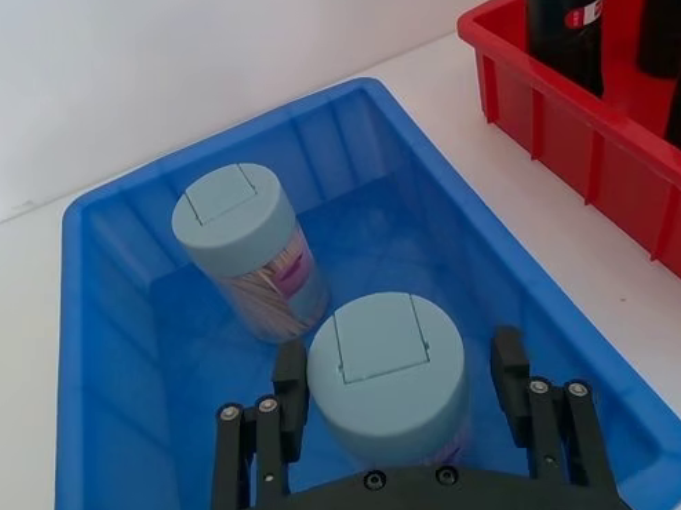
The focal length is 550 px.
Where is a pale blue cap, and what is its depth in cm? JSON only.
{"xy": [385, 385], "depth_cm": 16.1}
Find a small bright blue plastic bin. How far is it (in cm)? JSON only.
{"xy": [349, 148], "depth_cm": 31.6}
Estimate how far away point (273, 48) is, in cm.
40.1
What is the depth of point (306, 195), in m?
0.32
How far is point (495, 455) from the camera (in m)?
0.21
